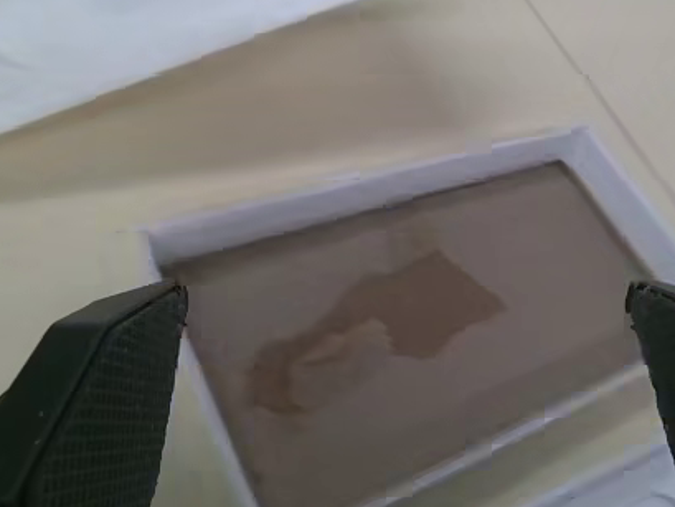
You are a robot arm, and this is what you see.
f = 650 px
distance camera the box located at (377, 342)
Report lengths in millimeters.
Maybe 203 millimeters.
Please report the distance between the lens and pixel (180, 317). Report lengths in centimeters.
10 centimeters or so.
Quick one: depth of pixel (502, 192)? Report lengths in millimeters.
I'd estimate 255 millimeters.
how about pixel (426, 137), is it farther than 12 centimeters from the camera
yep
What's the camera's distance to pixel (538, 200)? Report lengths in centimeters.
About 26 centimeters.
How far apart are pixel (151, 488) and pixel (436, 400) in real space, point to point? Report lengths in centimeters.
My estimate is 13 centimeters.
